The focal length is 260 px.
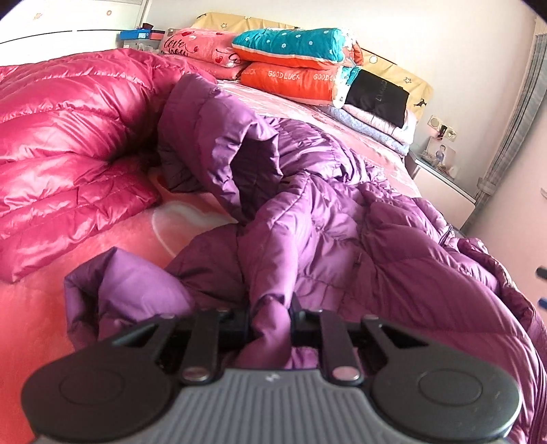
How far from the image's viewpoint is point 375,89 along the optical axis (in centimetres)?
113.9

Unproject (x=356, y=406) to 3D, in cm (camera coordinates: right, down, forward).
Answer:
(2.0, 4.0, 4.8)

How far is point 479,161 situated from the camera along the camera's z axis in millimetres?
1327

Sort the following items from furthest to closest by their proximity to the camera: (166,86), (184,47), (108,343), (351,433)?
(184,47)
(166,86)
(108,343)
(351,433)

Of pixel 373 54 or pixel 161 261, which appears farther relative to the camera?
pixel 373 54

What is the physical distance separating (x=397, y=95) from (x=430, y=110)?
436 mm

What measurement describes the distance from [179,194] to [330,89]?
1098 mm

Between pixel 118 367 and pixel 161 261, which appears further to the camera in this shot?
pixel 161 261

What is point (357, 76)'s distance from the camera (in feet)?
3.85

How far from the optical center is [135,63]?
214 millimetres

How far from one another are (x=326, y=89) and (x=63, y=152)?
119.8 cm

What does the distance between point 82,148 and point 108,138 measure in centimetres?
3.5

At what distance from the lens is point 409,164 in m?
1.33

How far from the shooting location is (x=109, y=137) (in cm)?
20.6

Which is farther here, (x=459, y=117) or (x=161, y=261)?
(x=459, y=117)

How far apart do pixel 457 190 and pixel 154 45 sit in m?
2.58

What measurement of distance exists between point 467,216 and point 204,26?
239.8 cm

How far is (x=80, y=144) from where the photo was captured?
172 millimetres

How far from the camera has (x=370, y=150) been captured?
93.7 centimetres

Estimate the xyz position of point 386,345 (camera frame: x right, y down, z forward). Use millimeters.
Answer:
(36, 34, 69)

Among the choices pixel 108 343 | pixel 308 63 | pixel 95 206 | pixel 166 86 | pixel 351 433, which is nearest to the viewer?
pixel 351 433

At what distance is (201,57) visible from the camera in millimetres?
1214

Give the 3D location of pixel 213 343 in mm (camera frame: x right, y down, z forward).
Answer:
(-18, 33, 73)
